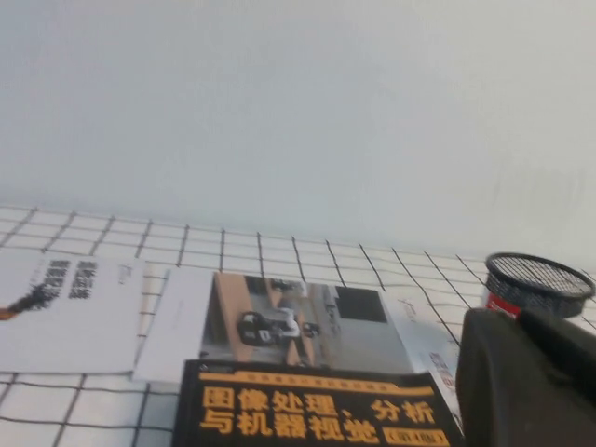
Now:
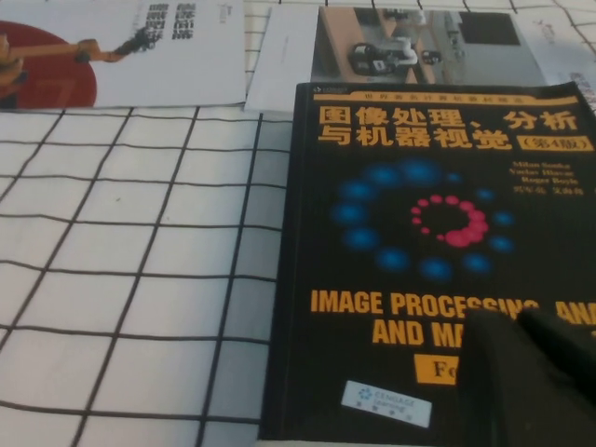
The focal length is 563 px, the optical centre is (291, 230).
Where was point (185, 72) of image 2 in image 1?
[77, 334]
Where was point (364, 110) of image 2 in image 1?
[246, 392]
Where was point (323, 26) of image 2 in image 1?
[216, 292]
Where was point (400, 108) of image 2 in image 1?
[280, 392]
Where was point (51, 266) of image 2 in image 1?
out of view
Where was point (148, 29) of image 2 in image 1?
[46, 286]
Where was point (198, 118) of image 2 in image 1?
[84, 388]
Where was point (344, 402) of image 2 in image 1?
out of view
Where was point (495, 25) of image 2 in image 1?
[366, 301]
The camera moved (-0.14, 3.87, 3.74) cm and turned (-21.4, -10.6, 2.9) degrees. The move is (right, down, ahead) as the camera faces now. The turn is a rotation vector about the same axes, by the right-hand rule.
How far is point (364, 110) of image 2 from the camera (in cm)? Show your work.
Same point in image 1: (246, 392)
Lens distortion: small
Corrected for the turn = (246, 392) rotated by (21.4, 10.6, -2.9) degrees = (354, 176)
Disparity in y = 176 - 110 = 66 px
Pixels from centre = 176 - 230 = -54 px
Depth = (focal length * move down - pixels from centre * move ahead) / disparity = (563 * 3.87 - (-54) * 3.74) / 66 = (2178.81 - (-201.96)) / 66 = 2380.77 / 66 = 36.1 cm
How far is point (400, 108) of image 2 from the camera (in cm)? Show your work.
Same point in image 1: (280, 392)
Lens distortion: small
Corrected for the turn = (280, 392) rotated by (21.4, 10.6, -2.9) degrees = (388, 175)
Disparity in y = 175 - 108 = 67 px
Pixels from centre = 175 - 230 = -55 px
Depth = (focal length * move down - pixels from centre * move ahead) / disparity = (563 * 3.87 - (-55) * 3.74) / 67 = (2178.81 - (-205.7)) / 67 = 2384.51 / 67 = 35.6 cm
